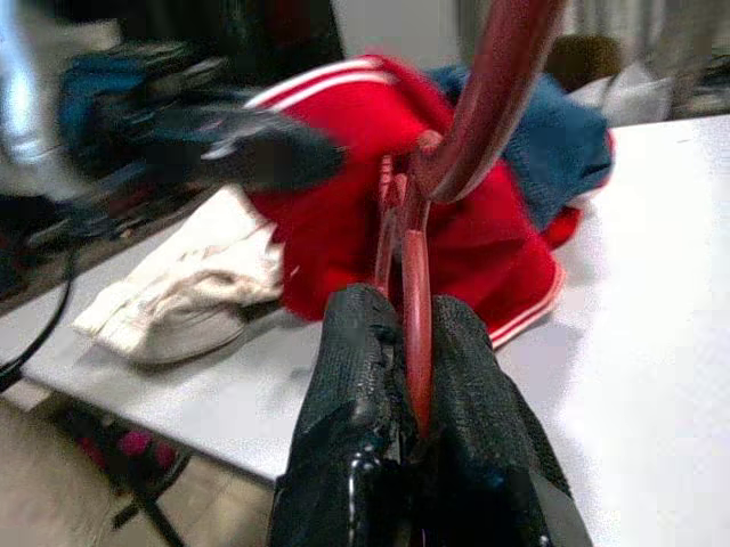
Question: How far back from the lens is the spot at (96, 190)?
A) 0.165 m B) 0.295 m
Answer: A)

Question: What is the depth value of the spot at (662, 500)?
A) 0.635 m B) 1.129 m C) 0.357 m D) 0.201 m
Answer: D)

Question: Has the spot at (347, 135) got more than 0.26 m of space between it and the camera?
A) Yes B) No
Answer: B)

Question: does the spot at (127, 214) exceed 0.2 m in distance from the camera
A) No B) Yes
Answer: A)

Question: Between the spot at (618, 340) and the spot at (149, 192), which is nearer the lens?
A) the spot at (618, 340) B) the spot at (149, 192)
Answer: B)

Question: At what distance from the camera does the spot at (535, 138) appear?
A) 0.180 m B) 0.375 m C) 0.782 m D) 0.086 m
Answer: B)

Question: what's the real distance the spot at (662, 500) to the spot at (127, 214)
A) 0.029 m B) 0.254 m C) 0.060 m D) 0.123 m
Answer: B)

